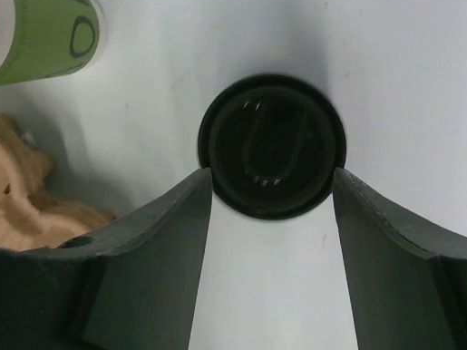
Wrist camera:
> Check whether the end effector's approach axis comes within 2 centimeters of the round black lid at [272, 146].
No
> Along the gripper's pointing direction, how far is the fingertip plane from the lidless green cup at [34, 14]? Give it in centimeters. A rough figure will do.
Around 7 centimeters to go.
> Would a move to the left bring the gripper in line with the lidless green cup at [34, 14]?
Yes
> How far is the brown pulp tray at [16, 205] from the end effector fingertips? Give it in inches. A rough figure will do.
7 inches in a straight line.
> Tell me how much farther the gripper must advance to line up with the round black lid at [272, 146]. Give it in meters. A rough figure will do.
0.05 meters ahead.
